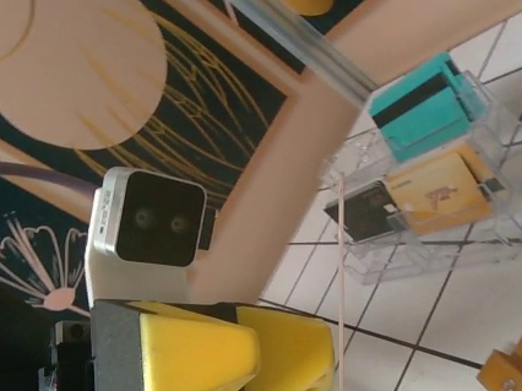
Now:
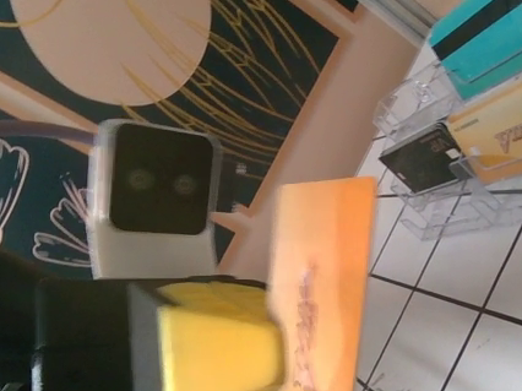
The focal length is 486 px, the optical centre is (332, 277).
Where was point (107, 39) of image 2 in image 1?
[62, 86]
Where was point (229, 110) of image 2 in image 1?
[181, 158]
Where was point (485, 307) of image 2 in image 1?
[418, 344]
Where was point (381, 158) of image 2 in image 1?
[326, 210]
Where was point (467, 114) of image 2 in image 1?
[402, 175]
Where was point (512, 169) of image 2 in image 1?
[440, 224]
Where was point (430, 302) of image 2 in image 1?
[370, 340]
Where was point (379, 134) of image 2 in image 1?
[323, 186]
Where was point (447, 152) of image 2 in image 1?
[385, 207]
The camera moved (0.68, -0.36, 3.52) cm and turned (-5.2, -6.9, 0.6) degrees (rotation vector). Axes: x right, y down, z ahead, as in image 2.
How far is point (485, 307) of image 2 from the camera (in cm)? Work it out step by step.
Match in image 1: (418, 344)
Lens distortion: small
With the camera's turn undone = (418, 344) rotated by (5.2, 6.9, -0.6) degrees = (480, 300)
Disparity in y = 300 - 307 = -7 px, too small to triangulate
Depth ≈ 35.1 cm
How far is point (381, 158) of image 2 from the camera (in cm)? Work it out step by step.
Match in image 1: (326, 210)
Lens distortion: small
With the camera's turn undone = (326, 210) rotated by (5.2, 6.9, -0.6) degrees = (384, 164)
Disparity in y = 164 - 158 = 6 px, too small to triangulate
Depth ≈ 44.9 cm
